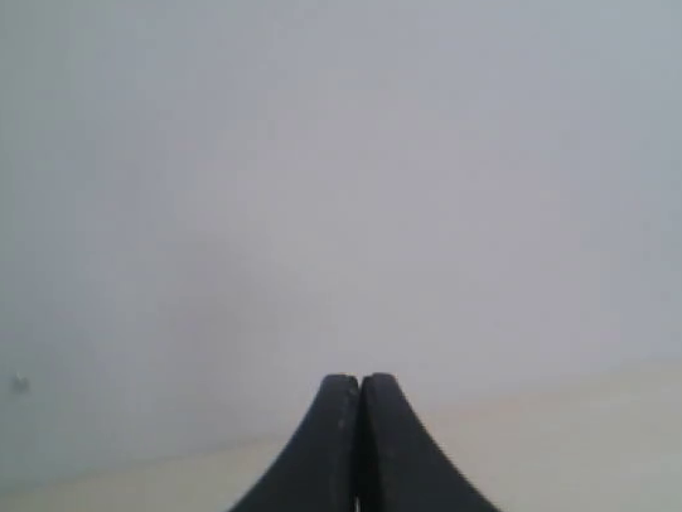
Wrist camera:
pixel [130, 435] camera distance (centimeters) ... 72
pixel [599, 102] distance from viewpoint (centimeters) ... 60
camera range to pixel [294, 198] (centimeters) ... 64
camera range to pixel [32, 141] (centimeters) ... 64
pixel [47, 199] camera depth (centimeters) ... 65
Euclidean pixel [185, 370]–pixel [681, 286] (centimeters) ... 54
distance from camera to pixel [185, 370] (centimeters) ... 70
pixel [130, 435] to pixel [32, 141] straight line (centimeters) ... 34
